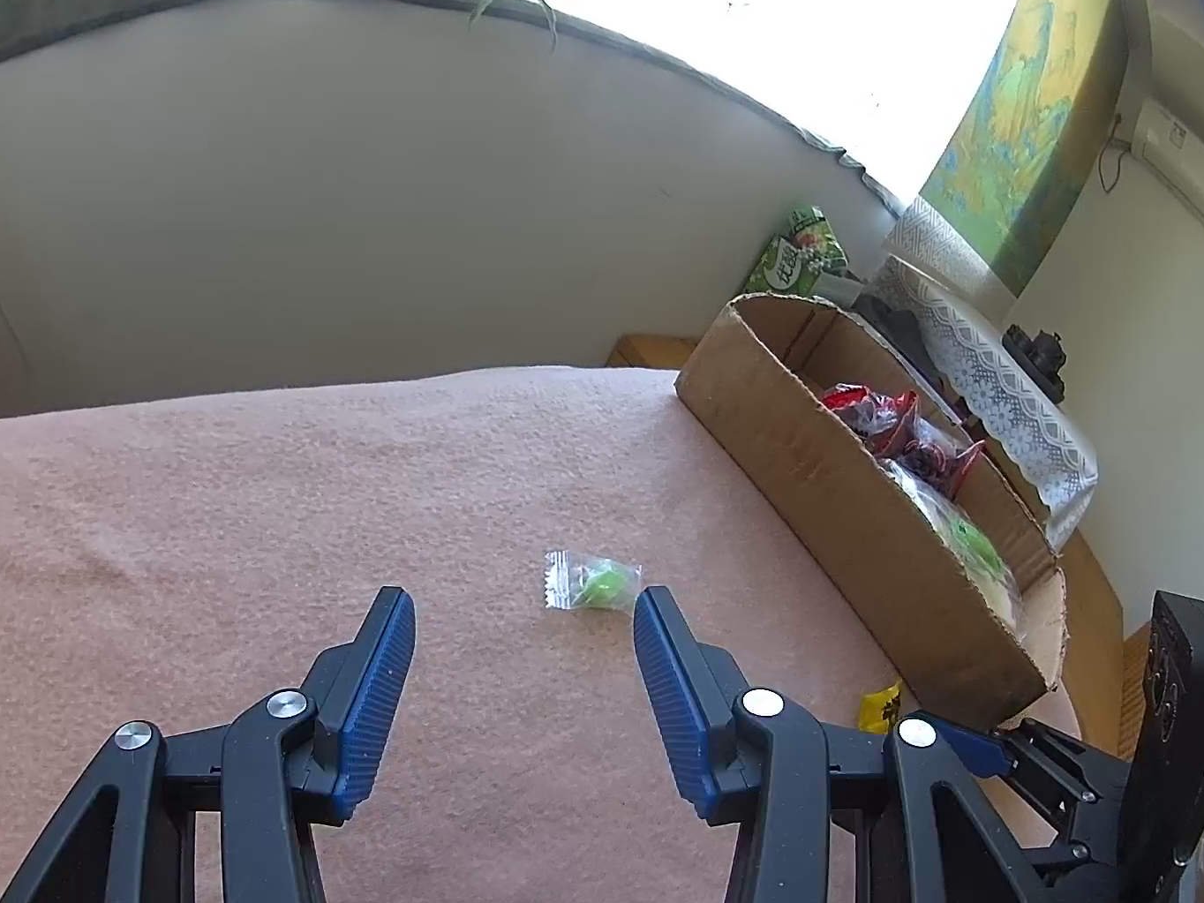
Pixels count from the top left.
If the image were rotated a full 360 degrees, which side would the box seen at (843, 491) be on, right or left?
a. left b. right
b.
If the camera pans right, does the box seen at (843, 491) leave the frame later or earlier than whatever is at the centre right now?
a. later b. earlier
a.
